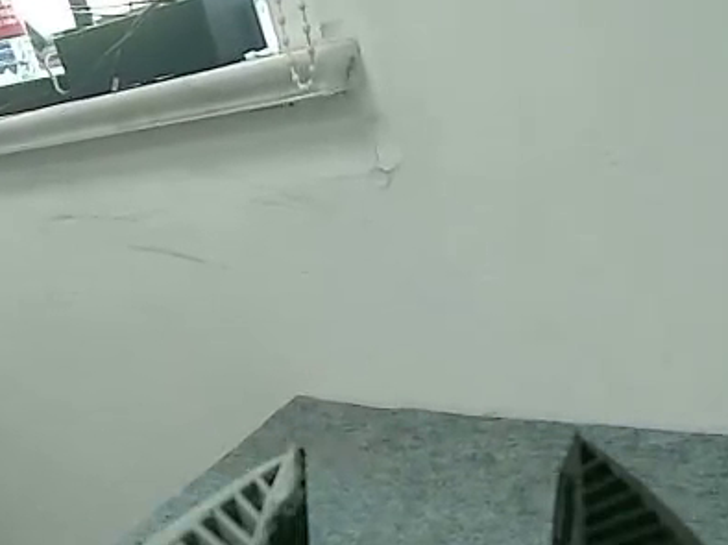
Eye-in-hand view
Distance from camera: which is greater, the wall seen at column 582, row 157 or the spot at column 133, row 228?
The farther one is the spot at column 133, row 228.
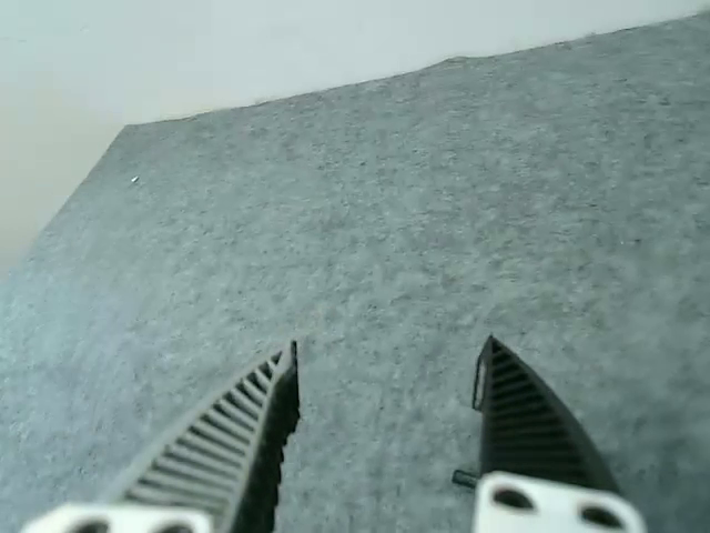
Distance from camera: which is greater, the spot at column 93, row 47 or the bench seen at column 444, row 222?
The farther one is the spot at column 93, row 47.
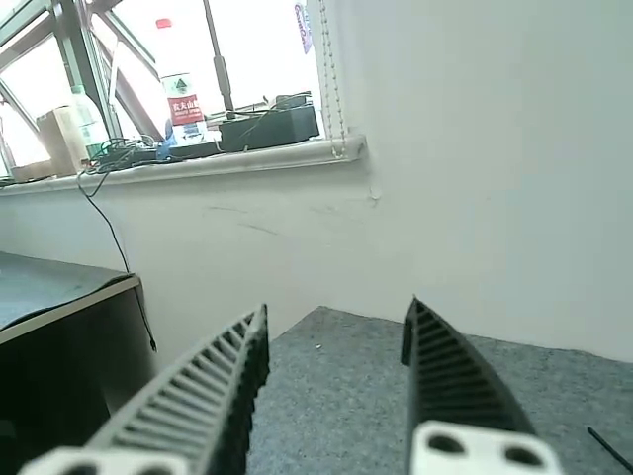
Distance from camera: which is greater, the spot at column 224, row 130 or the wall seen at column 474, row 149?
The farther one is the spot at column 224, row 130.
